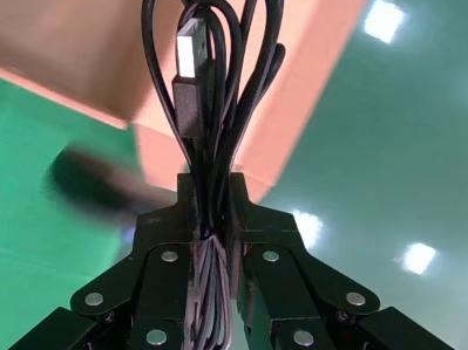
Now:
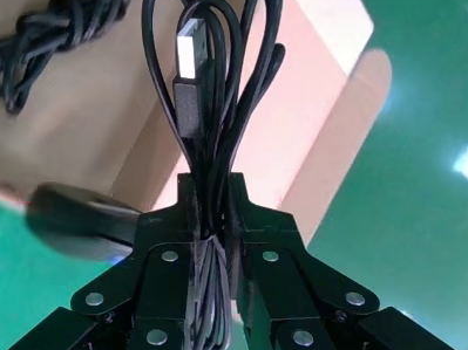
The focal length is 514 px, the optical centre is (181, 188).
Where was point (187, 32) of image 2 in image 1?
on the gripper
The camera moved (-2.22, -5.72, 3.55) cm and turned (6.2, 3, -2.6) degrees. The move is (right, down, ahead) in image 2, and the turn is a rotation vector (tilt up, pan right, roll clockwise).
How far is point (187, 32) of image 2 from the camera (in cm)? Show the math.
In image 1: it moves with the camera, so can't triangulate
Depth ≈ 13.9 cm
